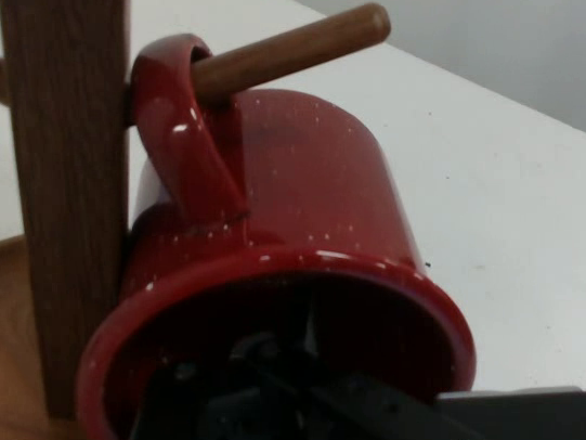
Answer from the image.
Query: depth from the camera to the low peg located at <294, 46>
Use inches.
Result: About 5.8 in.
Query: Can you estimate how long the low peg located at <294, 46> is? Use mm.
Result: About 47 mm.
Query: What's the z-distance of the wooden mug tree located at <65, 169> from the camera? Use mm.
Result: About 151 mm.
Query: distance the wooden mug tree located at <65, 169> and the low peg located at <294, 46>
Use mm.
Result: About 60 mm.
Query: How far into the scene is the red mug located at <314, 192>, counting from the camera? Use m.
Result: About 0.162 m.
